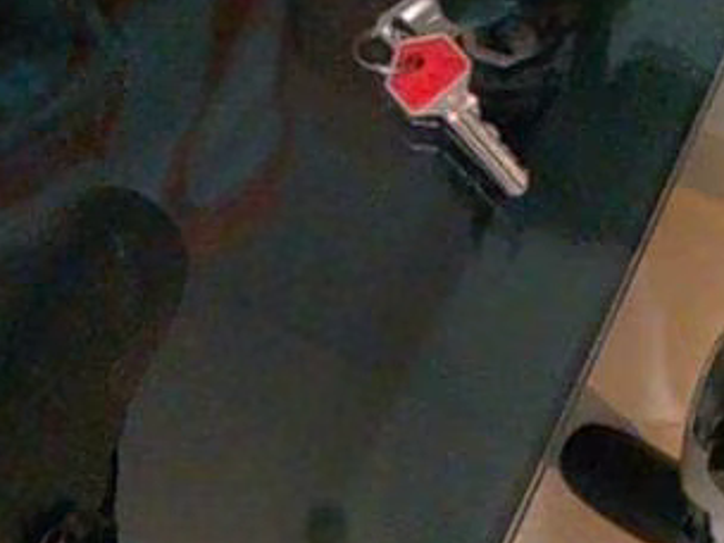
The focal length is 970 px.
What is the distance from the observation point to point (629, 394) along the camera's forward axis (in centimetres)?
89.8

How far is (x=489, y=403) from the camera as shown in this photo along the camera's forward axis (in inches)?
9.67

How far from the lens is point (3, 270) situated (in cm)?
7.8

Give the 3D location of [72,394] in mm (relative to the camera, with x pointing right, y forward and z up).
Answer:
(-23, 78, -9)

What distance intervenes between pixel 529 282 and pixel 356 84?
74 millimetres

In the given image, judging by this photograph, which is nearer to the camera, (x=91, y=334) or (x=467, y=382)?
(x=91, y=334)

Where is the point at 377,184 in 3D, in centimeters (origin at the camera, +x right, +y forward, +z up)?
(0.4, 26.2, 2.4)

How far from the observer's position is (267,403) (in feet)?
0.808

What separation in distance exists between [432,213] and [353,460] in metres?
0.067

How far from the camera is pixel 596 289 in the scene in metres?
0.254

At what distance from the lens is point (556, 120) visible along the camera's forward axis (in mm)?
266

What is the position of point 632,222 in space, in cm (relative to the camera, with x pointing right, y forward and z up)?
(7.2, 25.8, 1.3)

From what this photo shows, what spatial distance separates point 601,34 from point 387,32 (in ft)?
0.204

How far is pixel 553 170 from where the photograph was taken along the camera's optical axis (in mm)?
263

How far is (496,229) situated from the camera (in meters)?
0.258

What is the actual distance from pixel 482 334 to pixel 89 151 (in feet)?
0.389

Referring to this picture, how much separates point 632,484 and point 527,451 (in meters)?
0.662

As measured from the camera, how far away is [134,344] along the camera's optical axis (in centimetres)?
9.1

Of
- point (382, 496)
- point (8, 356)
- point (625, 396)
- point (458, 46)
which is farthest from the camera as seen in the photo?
point (625, 396)

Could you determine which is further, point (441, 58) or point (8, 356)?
point (441, 58)

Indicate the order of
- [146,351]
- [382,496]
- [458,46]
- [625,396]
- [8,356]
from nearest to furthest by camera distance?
[8,356] < [146,351] < [382,496] < [458,46] < [625,396]

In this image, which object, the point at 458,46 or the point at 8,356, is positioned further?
the point at 458,46

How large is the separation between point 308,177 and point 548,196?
0.214 ft
